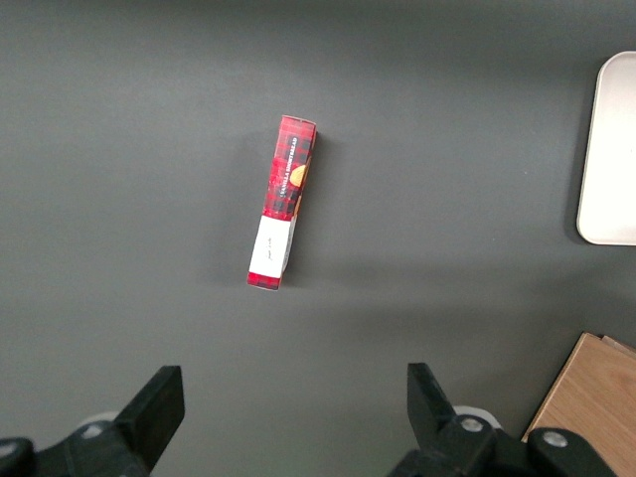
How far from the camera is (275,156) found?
46.7 centimetres

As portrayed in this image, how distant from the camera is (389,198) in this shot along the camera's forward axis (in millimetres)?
544

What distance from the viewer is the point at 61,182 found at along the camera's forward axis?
53.0 centimetres

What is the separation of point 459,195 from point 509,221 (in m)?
0.084

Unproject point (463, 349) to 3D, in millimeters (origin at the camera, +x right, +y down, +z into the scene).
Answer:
(219, 162, 589)

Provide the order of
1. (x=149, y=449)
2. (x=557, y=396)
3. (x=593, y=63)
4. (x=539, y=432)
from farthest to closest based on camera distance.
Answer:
1. (x=557, y=396)
2. (x=593, y=63)
3. (x=149, y=449)
4. (x=539, y=432)

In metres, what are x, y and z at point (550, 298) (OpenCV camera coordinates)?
(0.343, 0.082, 0.574)

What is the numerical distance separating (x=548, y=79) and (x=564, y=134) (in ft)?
0.261

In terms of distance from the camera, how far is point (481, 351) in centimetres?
58.9

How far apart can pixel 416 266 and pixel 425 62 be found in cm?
28.0

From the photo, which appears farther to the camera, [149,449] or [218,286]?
[218,286]

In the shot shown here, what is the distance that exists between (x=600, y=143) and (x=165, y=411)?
0.630 metres

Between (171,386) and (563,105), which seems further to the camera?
(563,105)

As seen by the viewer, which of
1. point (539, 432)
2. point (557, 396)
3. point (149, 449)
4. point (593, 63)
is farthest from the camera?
point (557, 396)

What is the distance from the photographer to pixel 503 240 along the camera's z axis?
1.829 feet

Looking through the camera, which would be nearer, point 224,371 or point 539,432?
point 539,432

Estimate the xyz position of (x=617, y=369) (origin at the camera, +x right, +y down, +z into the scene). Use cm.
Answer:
(39.5, 16.7, 51.0)

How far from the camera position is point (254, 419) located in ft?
1.990

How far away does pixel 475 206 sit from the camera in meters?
0.547

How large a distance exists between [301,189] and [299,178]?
0.079ft

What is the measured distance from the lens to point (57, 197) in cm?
53.4

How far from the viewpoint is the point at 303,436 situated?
61.4 cm

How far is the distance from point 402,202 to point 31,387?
0.628 meters
